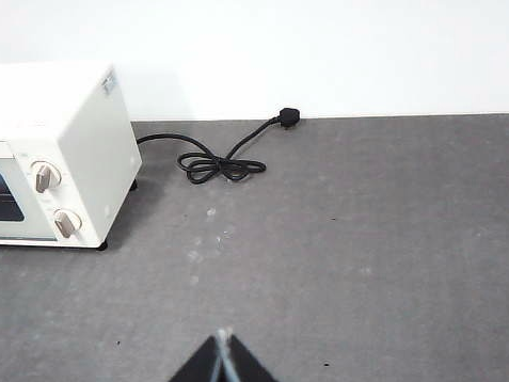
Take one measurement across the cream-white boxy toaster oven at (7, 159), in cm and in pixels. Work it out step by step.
Physical size ≈ 25.7 cm
Edge pixels: (7, 64), (7, 243)
Size in the image = 243 − 64 = 179 px
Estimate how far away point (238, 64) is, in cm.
84.0
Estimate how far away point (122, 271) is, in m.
0.665
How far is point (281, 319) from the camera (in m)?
0.581
